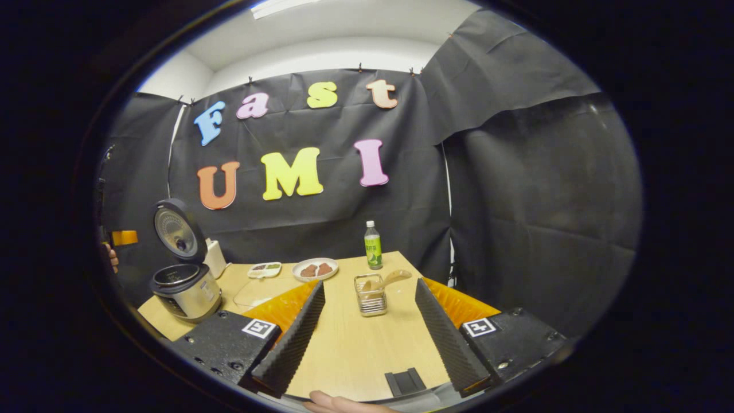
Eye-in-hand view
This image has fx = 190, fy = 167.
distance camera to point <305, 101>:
36.1 inches
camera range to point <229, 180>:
33.9 inches
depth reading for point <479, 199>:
28.3 inches
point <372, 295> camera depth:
15.7 inches
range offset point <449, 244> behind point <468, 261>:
7.7 inches
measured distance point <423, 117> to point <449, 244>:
36.7 inches
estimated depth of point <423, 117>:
39.4 inches
